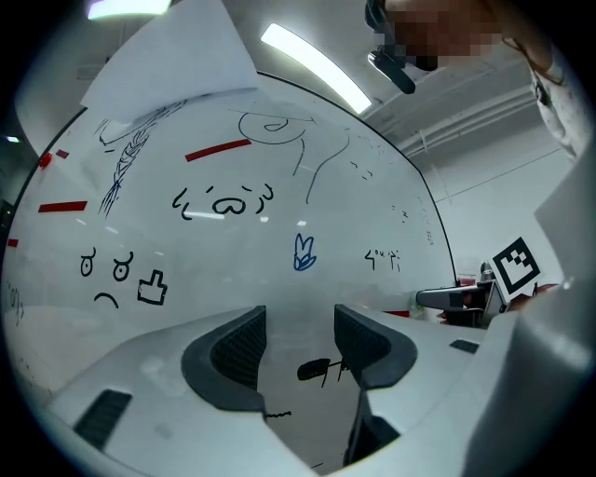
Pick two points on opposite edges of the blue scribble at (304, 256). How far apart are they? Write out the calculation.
Real size ≈ 3.2 cm
Opposite edges: (304, 270), (306, 238)
Apparent size = √((306 − 304)² + (270 − 238)²) = 32 px
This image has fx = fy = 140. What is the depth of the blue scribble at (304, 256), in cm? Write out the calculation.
Depth = focal length × real size ÷ apparent size = 140 × 3.2 ÷ 32 = 14.0 cm
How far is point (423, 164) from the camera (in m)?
1.69
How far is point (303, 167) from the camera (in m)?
0.18
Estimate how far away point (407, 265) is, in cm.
21.3
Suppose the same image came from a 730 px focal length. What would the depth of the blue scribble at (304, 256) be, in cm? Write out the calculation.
Depth = focal length × real size ÷ apparent size = 730 × 3.2 ÷ 32 = 73.0 cm
